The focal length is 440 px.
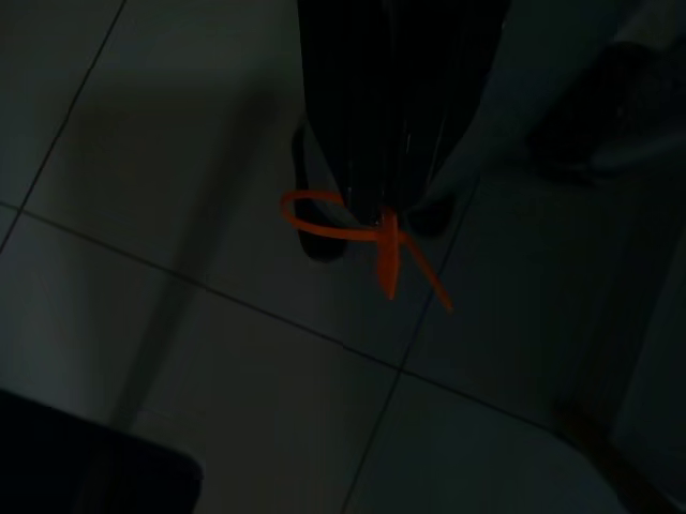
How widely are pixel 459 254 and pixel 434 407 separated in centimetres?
22.9

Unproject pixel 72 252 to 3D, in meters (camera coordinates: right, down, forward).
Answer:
(-0.422, 0.000, 0.673)

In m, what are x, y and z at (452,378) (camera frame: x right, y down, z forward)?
(0.162, 0.187, 0.641)

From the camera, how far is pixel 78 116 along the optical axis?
70.0 cm

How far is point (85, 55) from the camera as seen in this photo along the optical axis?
0.700 m

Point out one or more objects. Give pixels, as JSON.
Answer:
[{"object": "thin orange tie", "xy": [388, 257]}]

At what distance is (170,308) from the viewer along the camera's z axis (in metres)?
0.665

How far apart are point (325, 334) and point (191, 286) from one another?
218mm

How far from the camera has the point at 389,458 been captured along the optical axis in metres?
0.634

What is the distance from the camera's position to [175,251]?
2.197 feet

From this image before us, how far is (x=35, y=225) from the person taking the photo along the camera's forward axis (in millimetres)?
683

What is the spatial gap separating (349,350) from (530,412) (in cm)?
27.5

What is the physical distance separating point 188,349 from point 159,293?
97 millimetres

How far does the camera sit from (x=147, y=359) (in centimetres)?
66.6

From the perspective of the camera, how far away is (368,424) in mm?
640
